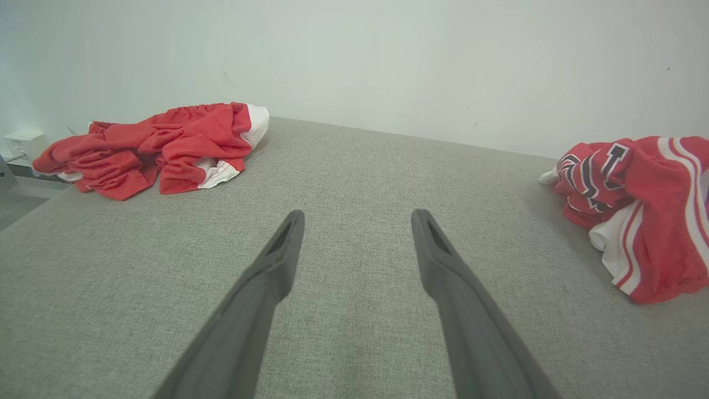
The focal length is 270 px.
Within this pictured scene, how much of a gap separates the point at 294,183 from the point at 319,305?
146 millimetres

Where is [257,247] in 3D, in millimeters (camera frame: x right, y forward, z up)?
(-84, 226, -31)

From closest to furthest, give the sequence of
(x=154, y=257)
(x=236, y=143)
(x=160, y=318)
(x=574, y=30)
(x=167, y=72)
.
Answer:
(x=160, y=318) < (x=154, y=257) < (x=236, y=143) < (x=574, y=30) < (x=167, y=72)

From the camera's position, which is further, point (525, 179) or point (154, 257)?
point (525, 179)

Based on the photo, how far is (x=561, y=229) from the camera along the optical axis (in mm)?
288

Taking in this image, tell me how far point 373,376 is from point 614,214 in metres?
0.269

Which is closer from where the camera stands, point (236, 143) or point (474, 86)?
point (236, 143)

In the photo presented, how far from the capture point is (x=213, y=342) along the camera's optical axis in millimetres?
59

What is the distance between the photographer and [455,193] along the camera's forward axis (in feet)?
1.031

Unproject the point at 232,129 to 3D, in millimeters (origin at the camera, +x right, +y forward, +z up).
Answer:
(-143, 305, 94)

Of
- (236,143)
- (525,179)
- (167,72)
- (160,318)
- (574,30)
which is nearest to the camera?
(160,318)

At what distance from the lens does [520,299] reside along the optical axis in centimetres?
21.6

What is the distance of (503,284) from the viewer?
22.4 centimetres

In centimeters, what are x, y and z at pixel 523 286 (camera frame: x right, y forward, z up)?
(14.1, 22.5, -6.4)

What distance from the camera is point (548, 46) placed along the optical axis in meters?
0.539

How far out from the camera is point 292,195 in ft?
0.913

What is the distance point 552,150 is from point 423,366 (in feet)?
2.311

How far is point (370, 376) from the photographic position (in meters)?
0.170

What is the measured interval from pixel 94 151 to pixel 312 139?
0.249 meters

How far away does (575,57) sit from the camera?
548 millimetres

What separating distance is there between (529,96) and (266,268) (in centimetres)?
71.8

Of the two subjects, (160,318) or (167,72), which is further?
(167,72)

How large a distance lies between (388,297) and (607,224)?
22.7 centimetres
